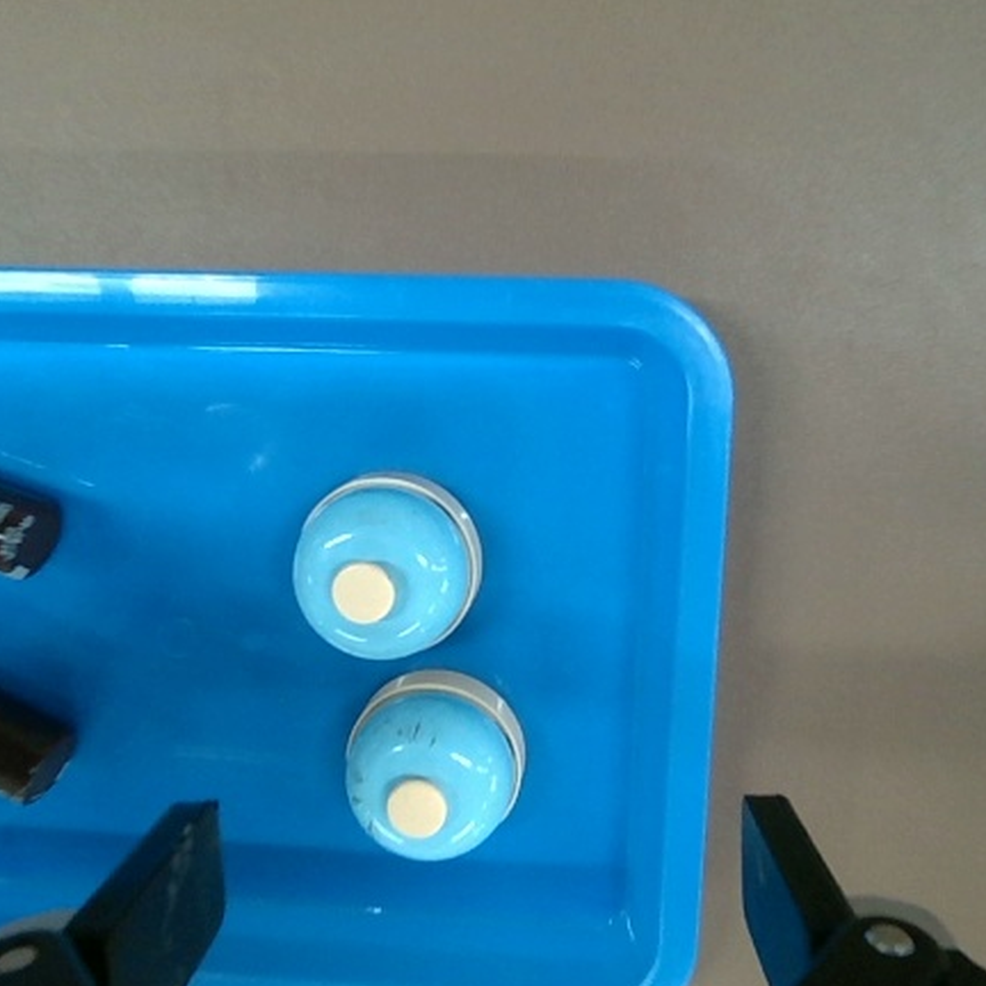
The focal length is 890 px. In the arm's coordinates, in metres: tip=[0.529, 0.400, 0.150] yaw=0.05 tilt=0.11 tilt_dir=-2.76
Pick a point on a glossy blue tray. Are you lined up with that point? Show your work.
Glossy blue tray: pixel (186, 409)
Going straight down, the gripper lands at: (550, 592)
Gap right in the image: about -0.130 m
Gap up in the image: about 0.067 m
Image right, in the arm's axes = (cos(yaw), sin(yaw)) = (cos(0.05), sin(0.05)) = (0.999, 0.050)
Image up, in the arm's axes = (-sin(yaw), cos(yaw)) = (-0.050, 0.999)
Move = gap right * image right + gap up * image up = -0.130 * (0.999, 0.050) + 0.067 * (-0.050, 0.999) = (-0.133, 0.060) m
New position = tip + move = (0.529, 0.400) + (-0.133, 0.060) = (0.396, 0.460) m
Distance to move = sqrt((-0.133)^2 + 0.060^2) = 0.146 m
Lined up (within 0.02 m)? 0.146 >= 0.02, so no
